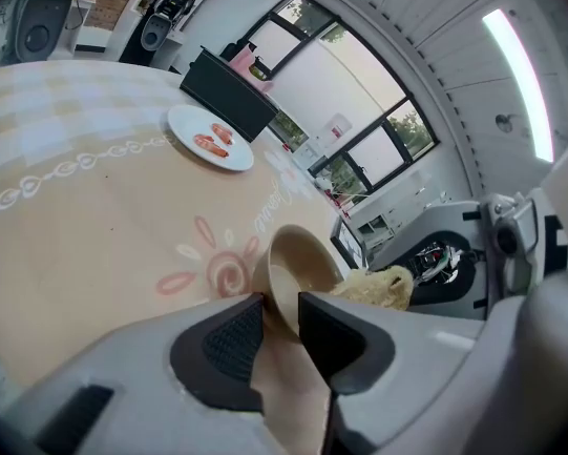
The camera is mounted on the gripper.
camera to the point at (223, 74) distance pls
0.216m

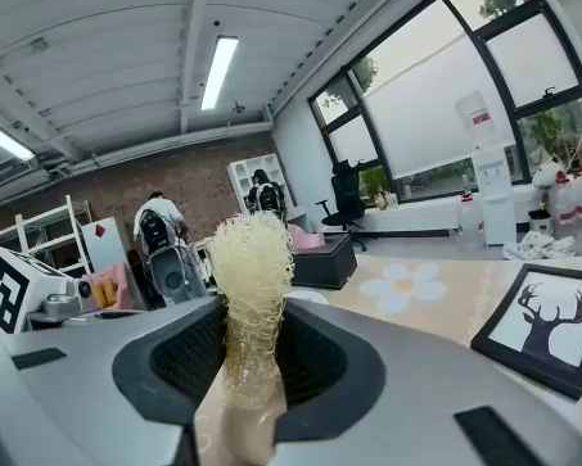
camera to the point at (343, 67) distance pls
2.360m

